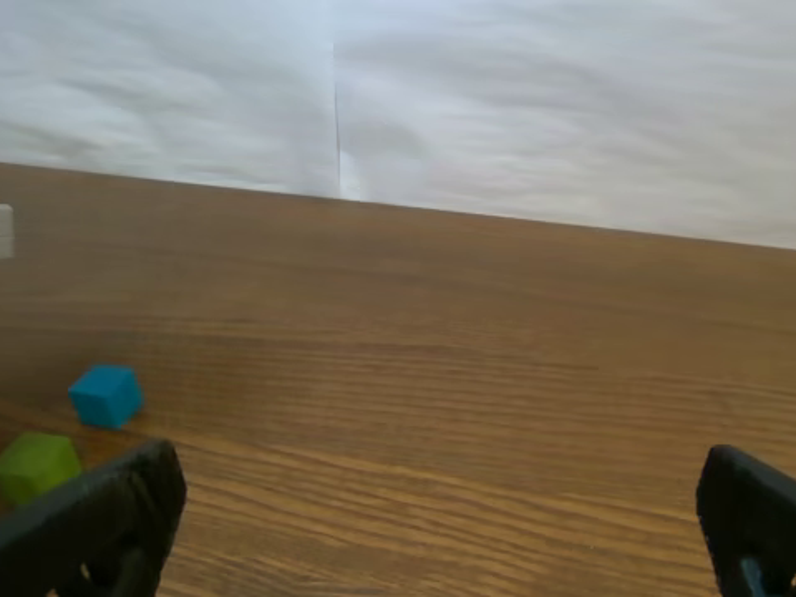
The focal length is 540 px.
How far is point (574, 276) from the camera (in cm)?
52.5
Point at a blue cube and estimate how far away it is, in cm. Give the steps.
Position in the image: (105, 392)
Edge pixels: (106, 365), (106, 427)
Size in the image = 427 - 365 = 62 px
Actual size ≈ 3.8 cm
Distance from the camera = focal length * actual size / size in the image = 540 * 3.8 / 62 = 33.1 cm
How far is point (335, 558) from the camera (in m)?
0.268
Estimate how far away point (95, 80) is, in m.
0.638
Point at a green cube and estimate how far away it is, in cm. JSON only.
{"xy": [35, 463], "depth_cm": 27.2}
